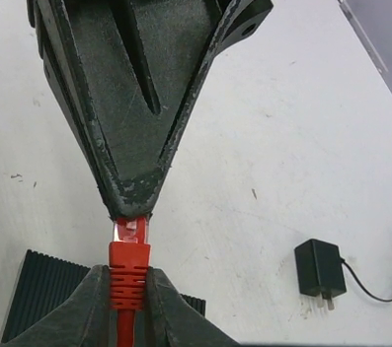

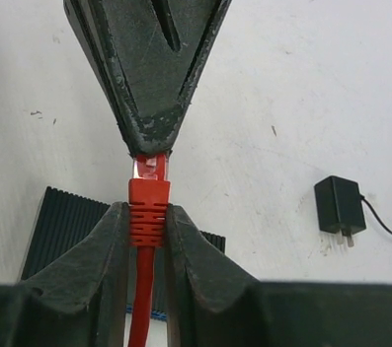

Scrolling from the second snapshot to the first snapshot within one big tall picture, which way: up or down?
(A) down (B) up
B
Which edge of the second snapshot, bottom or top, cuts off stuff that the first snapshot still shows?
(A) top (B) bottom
A
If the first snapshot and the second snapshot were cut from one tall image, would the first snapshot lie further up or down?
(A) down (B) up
B
